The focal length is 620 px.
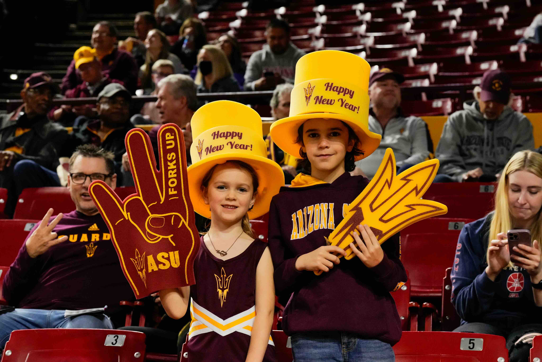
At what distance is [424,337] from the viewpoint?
228 centimetres

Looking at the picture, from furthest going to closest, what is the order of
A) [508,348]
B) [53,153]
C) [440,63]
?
[440,63]
[53,153]
[508,348]

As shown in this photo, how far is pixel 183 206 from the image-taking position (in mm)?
2051

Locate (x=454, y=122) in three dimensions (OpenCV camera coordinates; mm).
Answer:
(1409, -447, 4715)

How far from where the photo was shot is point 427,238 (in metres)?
3.33

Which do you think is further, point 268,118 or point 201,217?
point 268,118

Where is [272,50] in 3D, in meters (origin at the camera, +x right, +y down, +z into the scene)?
(0.02, -1.42, 6.70)

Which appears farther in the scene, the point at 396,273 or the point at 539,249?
the point at 539,249

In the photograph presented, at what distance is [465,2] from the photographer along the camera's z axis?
358 inches

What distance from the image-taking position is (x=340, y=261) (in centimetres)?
195

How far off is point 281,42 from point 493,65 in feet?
8.27

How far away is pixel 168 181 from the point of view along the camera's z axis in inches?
80.0

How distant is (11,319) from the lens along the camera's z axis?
108 inches

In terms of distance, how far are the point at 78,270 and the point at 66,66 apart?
296 inches

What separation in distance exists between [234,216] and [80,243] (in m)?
1.28

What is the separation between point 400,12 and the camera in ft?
31.3

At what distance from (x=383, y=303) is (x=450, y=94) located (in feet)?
17.5

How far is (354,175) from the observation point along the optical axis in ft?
7.23

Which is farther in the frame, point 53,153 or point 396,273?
point 53,153

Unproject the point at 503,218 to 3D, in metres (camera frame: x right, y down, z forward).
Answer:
(0.98, 0.16, 2.60)

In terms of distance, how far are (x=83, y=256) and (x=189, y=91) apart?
5.25ft

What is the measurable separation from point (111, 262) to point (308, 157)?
4.50 feet

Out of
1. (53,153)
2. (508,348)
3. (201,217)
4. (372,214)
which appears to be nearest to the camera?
(372,214)
